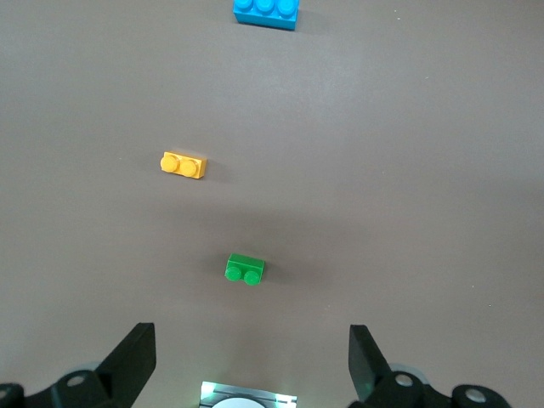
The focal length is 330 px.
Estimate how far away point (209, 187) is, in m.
0.578
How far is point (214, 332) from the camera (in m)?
0.638
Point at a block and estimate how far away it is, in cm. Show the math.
Position in the image: (269, 13)
Edge pixels: (235, 15), (297, 15)
Apparent size = 297 - 235 = 62 px
Real size ≈ 9.3 cm
Depth = focal length · real size / apparent size = 330 · 9.3 / 62 = 49.5 cm
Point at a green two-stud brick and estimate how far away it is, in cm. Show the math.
Position in the image: (246, 268)
Edge pixels: (227, 265), (262, 274)
Apparent size = √((262 - 227)² + (274 - 265)²) = 36 px
Real size ≈ 6.1 cm
Depth = focal length · real size / apparent size = 330 · 6.1 / 36 = 55.9 cm
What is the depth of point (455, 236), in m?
0.586
